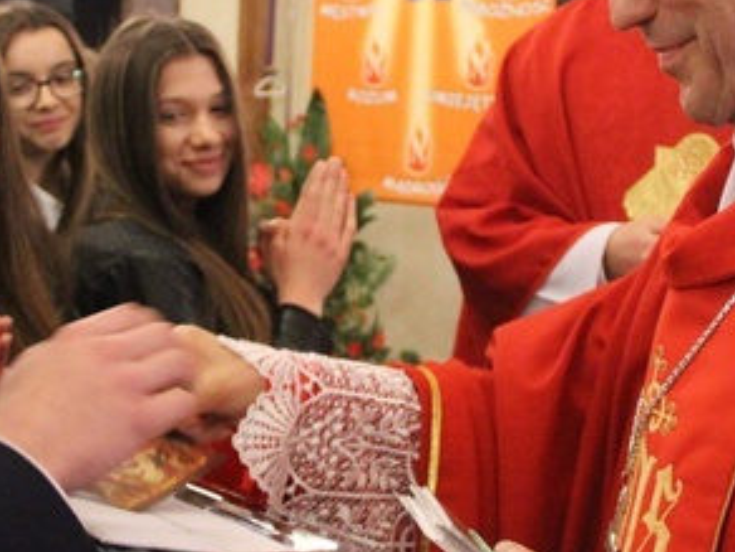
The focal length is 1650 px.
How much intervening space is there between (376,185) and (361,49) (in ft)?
1.79

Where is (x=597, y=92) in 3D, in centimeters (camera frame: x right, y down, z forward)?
(52, -41, 370)

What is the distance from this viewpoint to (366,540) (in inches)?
82.5

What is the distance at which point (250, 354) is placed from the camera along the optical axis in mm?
2149

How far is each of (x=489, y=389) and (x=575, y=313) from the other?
0.16 metres

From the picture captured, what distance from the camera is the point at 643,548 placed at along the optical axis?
182 cm

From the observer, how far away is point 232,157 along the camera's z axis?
3.54 metres

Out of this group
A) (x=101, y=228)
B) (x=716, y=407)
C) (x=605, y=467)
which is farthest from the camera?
(x=101, y=228)

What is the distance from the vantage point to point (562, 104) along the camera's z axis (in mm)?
3746

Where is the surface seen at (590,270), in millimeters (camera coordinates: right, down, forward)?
(455, -11, 3390)

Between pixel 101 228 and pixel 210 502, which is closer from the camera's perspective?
pixel 210 502

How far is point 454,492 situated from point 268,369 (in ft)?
0.96

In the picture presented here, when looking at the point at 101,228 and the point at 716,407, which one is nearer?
the point at 716,407

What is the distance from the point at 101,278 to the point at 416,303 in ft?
14.0

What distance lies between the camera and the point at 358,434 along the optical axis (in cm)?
213

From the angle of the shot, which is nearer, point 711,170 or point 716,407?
point 716,407

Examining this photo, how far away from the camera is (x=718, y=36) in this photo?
1854 millimetres

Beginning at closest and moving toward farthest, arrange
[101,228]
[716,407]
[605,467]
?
1. [716,407]
2. [605,467]
3. [101,228]

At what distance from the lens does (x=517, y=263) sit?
11.7ft

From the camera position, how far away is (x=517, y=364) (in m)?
2.23

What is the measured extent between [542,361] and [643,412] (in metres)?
0.30

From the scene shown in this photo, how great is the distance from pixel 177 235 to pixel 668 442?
5.73 feet

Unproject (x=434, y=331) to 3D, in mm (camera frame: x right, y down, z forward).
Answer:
(297, 247, 7394)
